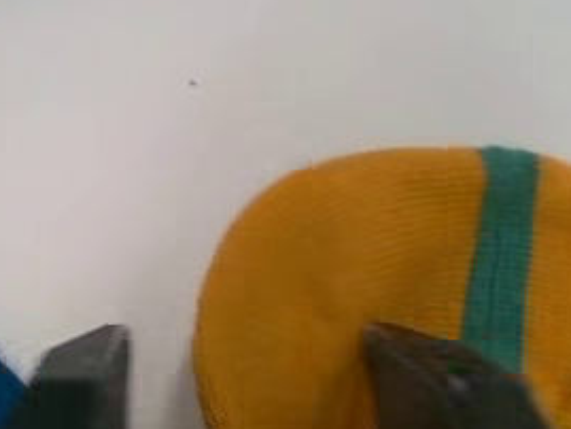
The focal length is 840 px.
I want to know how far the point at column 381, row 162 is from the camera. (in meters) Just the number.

0.118

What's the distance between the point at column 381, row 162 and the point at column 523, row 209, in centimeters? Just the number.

2.0

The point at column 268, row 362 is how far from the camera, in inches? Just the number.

4.0

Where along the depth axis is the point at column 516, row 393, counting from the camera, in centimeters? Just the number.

7.6

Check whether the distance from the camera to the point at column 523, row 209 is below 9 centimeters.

No.

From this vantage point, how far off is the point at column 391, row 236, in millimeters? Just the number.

114

